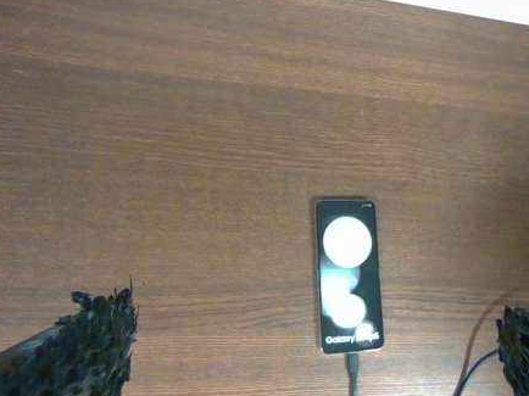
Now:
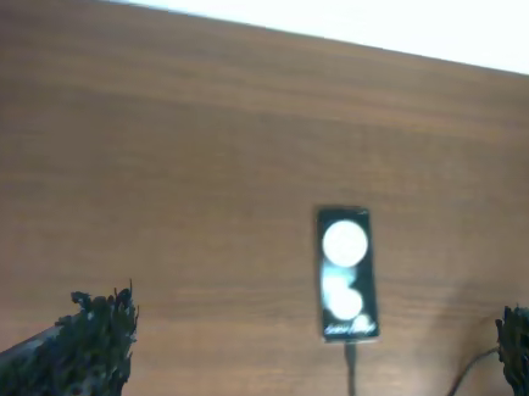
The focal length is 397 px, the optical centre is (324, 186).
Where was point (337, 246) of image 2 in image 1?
[338, 245]
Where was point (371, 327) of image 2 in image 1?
[375, 335]
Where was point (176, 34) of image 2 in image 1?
out of view
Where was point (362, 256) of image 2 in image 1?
[366, 256]
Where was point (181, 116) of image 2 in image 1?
[154, 93]
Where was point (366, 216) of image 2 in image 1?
[371, 208]
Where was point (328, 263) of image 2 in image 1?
[328, 264]
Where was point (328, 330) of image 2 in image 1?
[328, 340]
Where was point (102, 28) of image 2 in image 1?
out of view
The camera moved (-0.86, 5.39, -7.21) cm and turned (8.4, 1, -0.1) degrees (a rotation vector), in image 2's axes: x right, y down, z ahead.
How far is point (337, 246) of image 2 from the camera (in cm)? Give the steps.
Same point in image 1: (338, 245)
Lens distortion: small
Corrected for the turn = (338, 245) rotated by (-8.4, -1, 0.1) degrees = (331, 306)
Disparity in y = 306 - 246 = 60 px
Pixels from centre = 306 - 186 = 120 px
Depth = (focal length * move down - pixels from centre * move ahead) / disparity = (397 * 5.39 - 120 * (-7.21)) / 60 = (2139.83 - (-865.2)) / 60 = 3005.03 / 60 = 50.1 cm
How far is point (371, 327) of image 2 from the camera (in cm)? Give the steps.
Same point in image 1: (375, 335)
Lens distortion: small
Corrected for the turn = (375, 335) rotated by (-8.4, -1, 0.1) degrees = (371, 405)
Disparity in y = 405 - 327 = 78 px
Pixels from centre = 405 - 186 = 219 px
Depth = (focal length * move down - pixels from centre * move ahead) / disparity = (397 * 5.39 - 219 * (-7.21)) / 78 = (2139.83 - (-1578.99)) / 78 = 3718.82 / 78 = 47.7 cm
